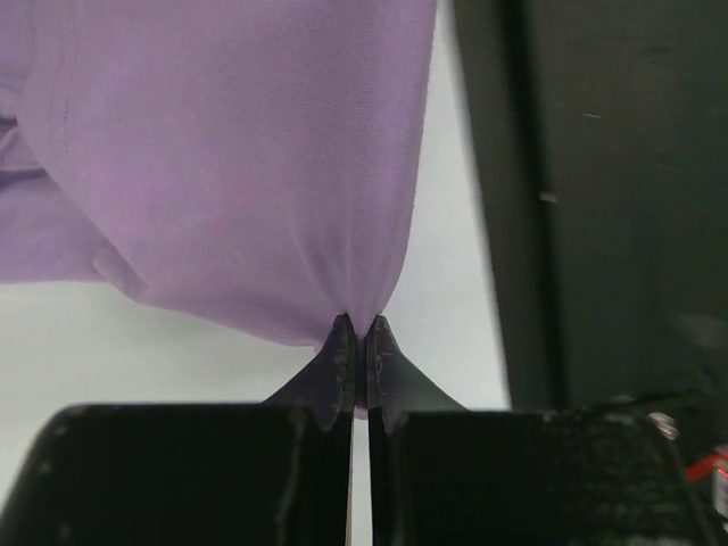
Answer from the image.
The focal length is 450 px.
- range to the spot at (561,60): 20.8 cm
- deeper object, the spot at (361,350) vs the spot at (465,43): the spot at (465,43)
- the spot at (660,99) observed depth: 21.2 cm
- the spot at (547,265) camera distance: 24.1 cm
